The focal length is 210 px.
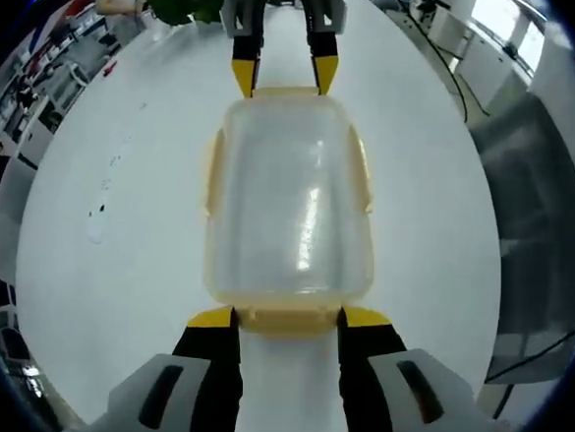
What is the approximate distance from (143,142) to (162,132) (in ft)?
0.120

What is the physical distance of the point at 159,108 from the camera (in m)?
0.278

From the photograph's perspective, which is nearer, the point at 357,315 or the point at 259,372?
the point at 357,315

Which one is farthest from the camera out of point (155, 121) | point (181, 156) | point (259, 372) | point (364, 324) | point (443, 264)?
point (155, 121)

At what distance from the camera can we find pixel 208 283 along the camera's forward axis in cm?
18.7

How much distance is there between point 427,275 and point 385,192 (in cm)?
10.4

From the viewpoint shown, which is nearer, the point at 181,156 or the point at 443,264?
the point at 443,264

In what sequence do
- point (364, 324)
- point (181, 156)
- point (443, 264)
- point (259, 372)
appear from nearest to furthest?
1. point (364, 324)
2. point (259, 372)
3. point (443, 264)
4. point (181, 156)

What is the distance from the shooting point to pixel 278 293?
0.174 meters

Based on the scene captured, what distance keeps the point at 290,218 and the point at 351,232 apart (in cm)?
5.9

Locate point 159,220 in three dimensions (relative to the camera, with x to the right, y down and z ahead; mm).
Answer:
(-150, 7, 213)

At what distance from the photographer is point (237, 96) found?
27.1 centimetres

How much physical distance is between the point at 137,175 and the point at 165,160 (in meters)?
0.052

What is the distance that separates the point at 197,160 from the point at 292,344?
23.1cm

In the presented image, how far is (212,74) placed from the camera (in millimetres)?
299

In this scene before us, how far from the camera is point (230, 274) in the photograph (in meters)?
0.181

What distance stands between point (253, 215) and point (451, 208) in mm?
241

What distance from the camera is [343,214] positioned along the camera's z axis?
19.5 cm

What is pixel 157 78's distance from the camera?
12.55 inches

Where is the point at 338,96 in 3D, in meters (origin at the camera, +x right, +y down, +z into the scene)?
(0.075, -0.174, 0.264)

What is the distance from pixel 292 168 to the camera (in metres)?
0.209

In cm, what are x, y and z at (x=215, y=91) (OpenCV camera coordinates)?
(-11.6, -20.1, 28.0)
